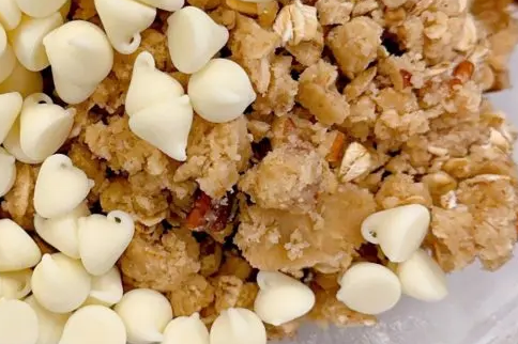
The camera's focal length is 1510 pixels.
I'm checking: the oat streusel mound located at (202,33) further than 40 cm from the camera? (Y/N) N
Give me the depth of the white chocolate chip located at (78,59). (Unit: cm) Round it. approximately 24 cm
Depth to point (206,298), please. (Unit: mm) approximately 257 mm
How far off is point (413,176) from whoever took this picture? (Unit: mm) approximately 255 mm
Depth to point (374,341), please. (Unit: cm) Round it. approximately 27 cm
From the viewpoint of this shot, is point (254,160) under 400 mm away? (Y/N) Y
